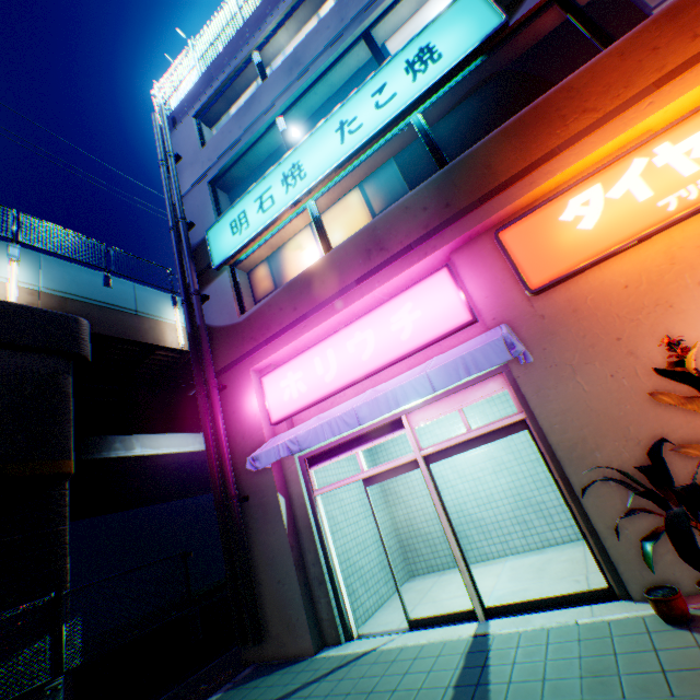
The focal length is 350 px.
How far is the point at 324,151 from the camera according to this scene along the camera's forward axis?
25.3 ft

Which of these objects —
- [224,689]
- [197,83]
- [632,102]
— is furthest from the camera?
[197,83]

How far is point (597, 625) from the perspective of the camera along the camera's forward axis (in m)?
3.99

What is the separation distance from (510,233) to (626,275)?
1658mm

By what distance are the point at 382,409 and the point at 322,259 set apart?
3577 mm

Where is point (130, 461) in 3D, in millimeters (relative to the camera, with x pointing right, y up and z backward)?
(-12443, -6299, -19859)

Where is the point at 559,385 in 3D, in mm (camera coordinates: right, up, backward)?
(2973, -505, -4969)

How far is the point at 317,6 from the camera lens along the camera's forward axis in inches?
382

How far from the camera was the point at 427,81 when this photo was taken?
6590mm

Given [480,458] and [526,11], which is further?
[480,458]

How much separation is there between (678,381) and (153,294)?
15337mm

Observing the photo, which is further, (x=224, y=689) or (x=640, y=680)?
(x=224, y=689)

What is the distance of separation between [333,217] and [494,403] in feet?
19.0

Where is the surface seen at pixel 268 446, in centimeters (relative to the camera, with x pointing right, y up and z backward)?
(-164, -194, -703)

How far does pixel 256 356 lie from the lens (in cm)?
785

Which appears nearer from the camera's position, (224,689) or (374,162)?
(224,689)

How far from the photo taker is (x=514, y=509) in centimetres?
766

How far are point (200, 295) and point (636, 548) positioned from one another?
9.46 metres

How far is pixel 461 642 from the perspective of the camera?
4664 mm

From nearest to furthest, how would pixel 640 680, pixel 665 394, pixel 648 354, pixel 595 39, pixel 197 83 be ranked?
pixel 640 680, pixel 665 394, pixel 648 354, pixel 595 39, pixel 197 83

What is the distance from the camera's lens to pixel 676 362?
12.8 ft

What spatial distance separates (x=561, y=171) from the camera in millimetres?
5172

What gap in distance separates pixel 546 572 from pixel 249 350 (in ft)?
23.2
